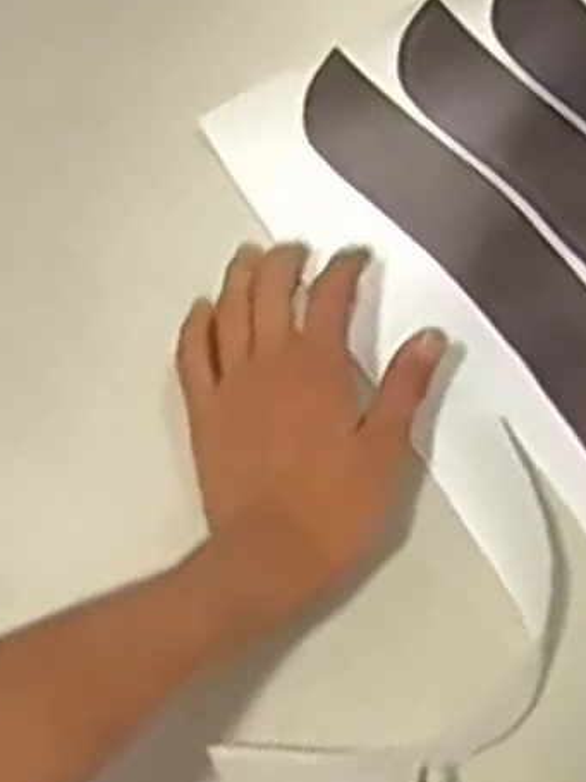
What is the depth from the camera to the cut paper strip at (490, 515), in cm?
54.7
